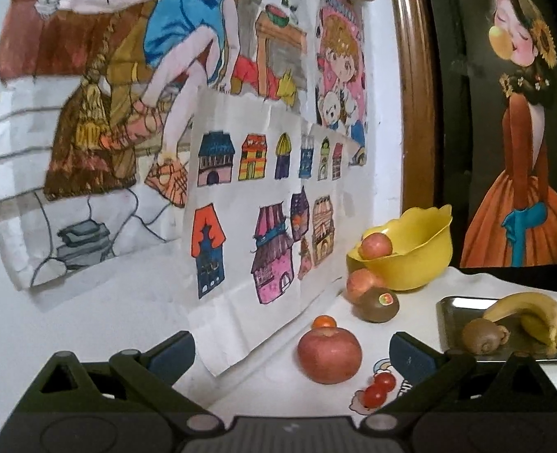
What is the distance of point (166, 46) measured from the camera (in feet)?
0.659

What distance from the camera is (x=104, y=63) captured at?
159 millimetres

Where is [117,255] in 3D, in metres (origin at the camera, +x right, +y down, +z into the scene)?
(-0.114, 0.017, 0.194)

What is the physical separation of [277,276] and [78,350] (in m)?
0.245

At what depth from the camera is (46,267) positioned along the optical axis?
0.477 feet

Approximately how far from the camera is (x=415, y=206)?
63.5cm

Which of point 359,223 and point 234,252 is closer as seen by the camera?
point 234,252

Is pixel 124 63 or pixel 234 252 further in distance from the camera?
pixel 234 252

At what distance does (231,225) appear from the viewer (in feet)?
0.971

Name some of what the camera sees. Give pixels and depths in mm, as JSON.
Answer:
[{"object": "metal tray", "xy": [449, 311], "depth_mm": 445}, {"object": "yellow bowl", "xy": [417, 258], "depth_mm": 473}, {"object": "big red apple", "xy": [329, 356], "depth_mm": 293}, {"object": "banana", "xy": [534, 311], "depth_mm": 329}, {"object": "white table cover", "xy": [272, 381], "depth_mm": 314}, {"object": "sticker", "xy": [387, 299], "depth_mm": 427}]

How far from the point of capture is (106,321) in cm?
18.6

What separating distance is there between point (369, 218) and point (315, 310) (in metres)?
0.317

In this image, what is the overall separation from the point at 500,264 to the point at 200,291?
3.517 feet

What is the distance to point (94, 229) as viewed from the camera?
17.6cm

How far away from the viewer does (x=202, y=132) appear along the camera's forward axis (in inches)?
9.71

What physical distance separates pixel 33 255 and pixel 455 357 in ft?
0.713

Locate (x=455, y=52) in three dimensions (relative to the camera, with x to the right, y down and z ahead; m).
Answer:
(0.556, -0.586, 0.745)

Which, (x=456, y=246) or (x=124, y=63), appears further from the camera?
(x=456, y=246)
